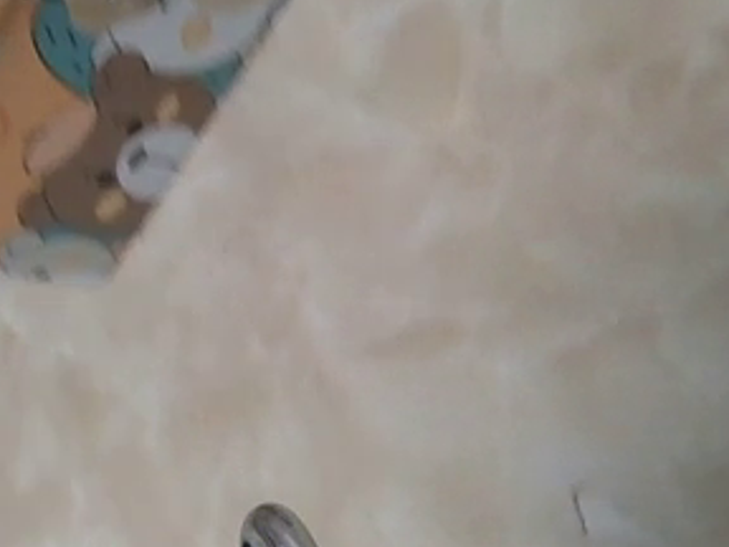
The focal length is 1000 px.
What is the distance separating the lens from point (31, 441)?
26.5 cm

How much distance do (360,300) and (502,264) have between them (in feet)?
0.11

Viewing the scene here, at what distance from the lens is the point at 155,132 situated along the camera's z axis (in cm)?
22.4

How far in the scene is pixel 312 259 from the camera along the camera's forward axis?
0.20m

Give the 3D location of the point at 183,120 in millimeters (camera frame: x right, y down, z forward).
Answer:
(-41, -35, 226)

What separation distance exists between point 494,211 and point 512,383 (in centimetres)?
3.0

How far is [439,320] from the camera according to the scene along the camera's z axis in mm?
178

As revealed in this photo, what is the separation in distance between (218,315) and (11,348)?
92 mm

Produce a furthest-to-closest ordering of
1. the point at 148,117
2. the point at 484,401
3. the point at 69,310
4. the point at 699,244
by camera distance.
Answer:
the point at 69,310 > the point at 148,117 > the point at 484,401 > the point at 699,244

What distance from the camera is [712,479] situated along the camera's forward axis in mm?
142

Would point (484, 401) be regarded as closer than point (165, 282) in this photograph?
Yes

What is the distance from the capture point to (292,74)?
0.701 ft

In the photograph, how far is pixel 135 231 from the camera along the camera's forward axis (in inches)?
9.57

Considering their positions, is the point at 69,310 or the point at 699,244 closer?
the point at 699,244

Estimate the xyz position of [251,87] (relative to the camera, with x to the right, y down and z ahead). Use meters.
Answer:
(-0.025, -0.041, 0.222)

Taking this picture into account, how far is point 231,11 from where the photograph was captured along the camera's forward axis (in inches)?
8.33
